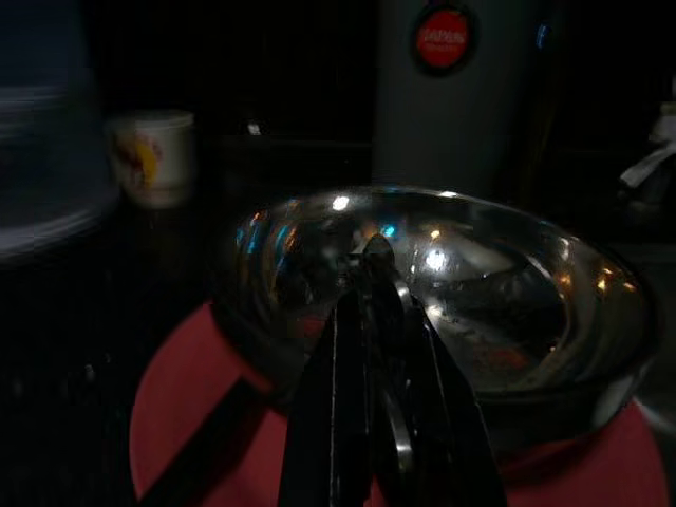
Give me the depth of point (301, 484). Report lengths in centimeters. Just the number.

6.1

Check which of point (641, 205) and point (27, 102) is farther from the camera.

point (641, 205)

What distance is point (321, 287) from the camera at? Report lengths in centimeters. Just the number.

20.1

